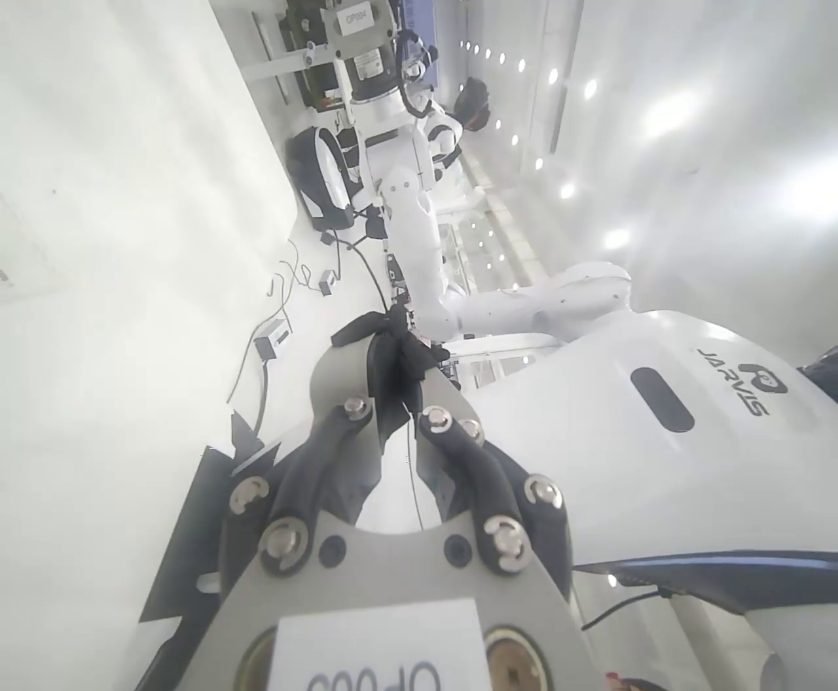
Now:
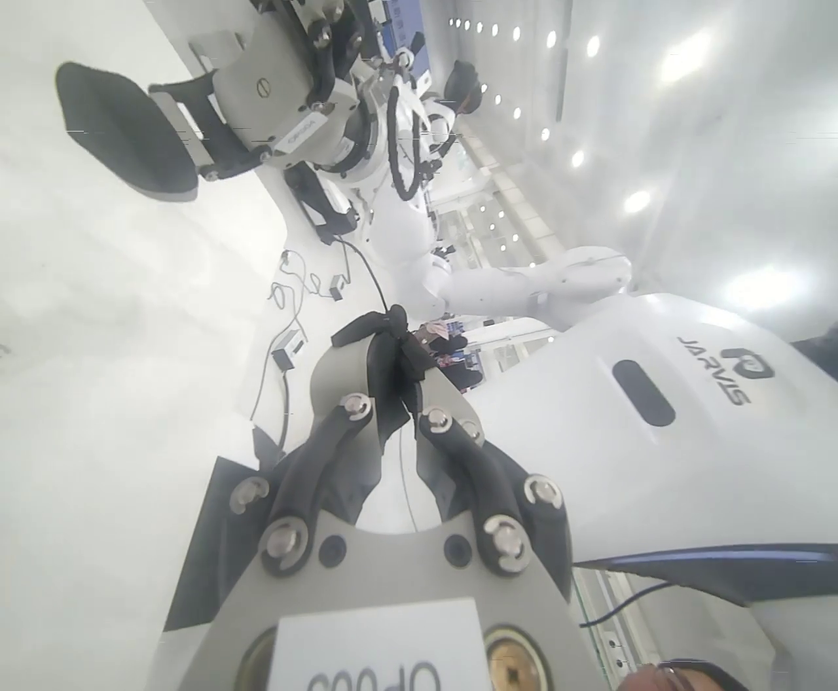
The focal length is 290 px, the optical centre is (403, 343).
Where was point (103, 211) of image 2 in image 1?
[121, 150]
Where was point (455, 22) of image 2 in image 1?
[466, 45]
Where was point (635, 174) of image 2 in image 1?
[617, 212]
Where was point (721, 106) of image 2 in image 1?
[698, 161]
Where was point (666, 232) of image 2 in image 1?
[640, 269]
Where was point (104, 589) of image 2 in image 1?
[82, 566]
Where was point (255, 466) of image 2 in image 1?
[231, 453]
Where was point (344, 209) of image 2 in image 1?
[343, 205]
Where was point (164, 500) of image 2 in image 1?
[154, 473]
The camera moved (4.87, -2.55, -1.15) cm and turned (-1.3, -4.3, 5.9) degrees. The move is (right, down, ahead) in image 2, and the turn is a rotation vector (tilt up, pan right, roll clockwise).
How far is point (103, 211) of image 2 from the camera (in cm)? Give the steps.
Same point in image 1: (121, 150)
Lens distortion: small
Corrected for the turn = (121, 150) rotated by (1.3, 4.3, -5.9) degrees = (140, 182)
Shift in x = 140 - 103 = 37 px
Pixels from centre = 140 - 403 = -263 px
Depth = (focal length * move right - pixels from centre * move ahead) / shift = (290 * 4.87 - (-263) * (-1.15)) / 37 = (1412.3 - 302.45) / 37 = 1109.85 / 37 = 30.0 cm
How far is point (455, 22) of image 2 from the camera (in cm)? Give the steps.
Same point in image 1: (466, 45)
Lens distortion: small
Corrected for the turn = (466, 45) rotated by (1.3, 4.3, -5.9) degrees = (458, 20)
Shift in x = 458 - 455 = 3 px, too small to triangulate
Depth: about 499.2 cm
